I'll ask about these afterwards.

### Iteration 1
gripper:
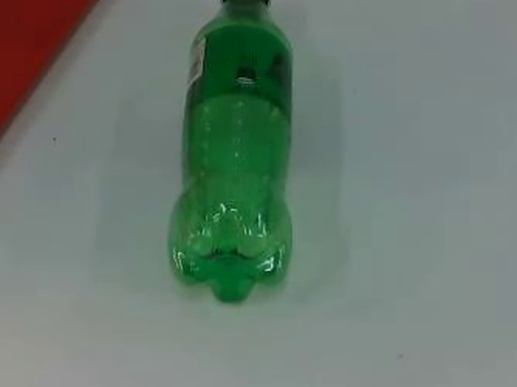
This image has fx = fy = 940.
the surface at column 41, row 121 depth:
57.5 centimeters

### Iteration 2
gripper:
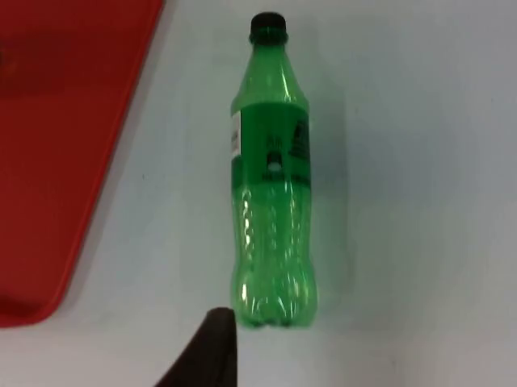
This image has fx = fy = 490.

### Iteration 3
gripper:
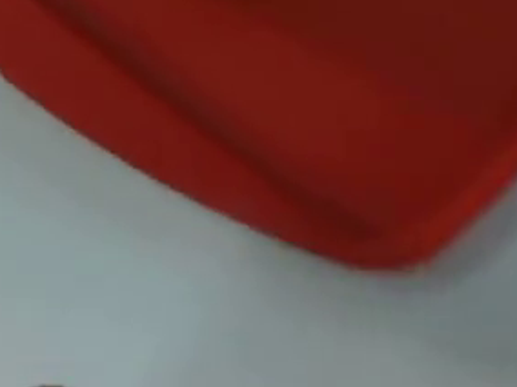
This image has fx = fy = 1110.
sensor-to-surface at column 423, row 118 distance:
31.9 centimeters
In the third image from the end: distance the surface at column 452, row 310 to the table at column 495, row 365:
3.7 centimeters
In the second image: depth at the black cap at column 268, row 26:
39.4 centimeters
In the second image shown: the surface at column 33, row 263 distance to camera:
40.6 centimeters
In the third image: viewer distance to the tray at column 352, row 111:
32.0 centimeters
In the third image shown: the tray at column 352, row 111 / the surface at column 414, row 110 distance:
1.7 centimeters
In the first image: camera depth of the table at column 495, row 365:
45.3 centimeters
